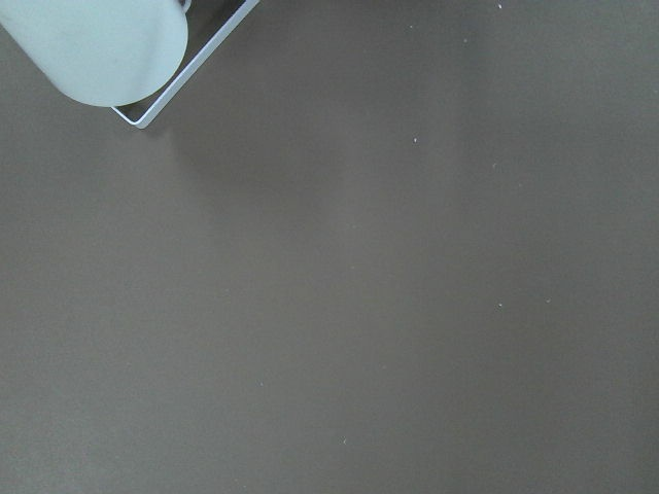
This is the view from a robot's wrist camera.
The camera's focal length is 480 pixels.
In three-dimensional space, how far apart are the point at (617,101) and the point at (516,68)? ~7.8 cm
Depth of the point at (617,101) from the viewer? ~34.2 cm
Work out how far the point at (57,259) is from the camera's viewpoint. ~32.1 cm
20 cm: is the point at (20,321) farther than that from the camera? Yes
